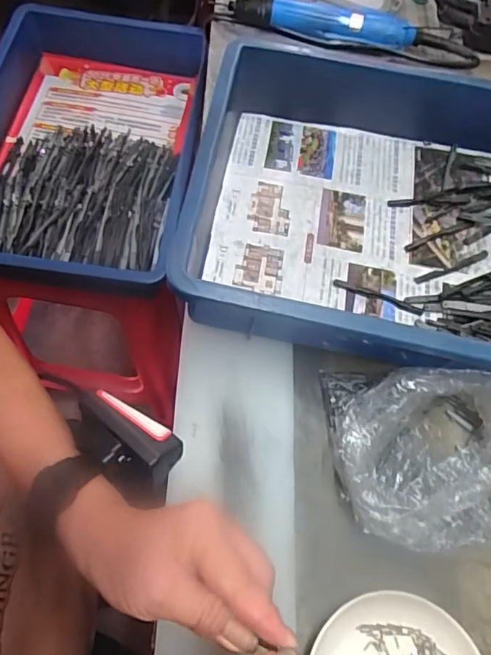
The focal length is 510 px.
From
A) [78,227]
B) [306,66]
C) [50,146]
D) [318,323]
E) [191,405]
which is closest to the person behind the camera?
[318,323]

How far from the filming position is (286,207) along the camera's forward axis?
0.484 metres

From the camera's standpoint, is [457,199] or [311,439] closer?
[311,439]

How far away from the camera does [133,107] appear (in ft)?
2.477

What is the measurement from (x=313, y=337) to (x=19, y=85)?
0.641 metres

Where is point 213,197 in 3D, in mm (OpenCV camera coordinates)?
(-30, -120, 467)

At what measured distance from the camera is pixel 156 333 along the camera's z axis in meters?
0.697

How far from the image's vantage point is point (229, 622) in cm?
25.2

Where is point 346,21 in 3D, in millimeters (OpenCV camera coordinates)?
(112, -342, 579)

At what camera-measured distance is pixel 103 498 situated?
0.285 m

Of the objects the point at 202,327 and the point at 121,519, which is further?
the point at 202,327

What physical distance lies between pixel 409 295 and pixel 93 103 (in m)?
0.560

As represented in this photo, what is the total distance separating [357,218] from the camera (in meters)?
0.489

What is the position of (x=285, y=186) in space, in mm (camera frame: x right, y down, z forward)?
(38, -137, 495)

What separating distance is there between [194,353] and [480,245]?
0.290 meters

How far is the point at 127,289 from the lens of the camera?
57.0cm

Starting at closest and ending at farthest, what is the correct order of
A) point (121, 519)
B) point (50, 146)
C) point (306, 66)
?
point (121, 519), point (306, 66), point (50, 146)

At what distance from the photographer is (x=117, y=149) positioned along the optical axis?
65.7 cm

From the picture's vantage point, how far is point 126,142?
25.97 inches

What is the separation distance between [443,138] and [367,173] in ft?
0.296

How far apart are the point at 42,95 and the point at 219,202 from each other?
0.445 meters

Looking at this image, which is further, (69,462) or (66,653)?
(66,653)

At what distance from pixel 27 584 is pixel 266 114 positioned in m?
0.470
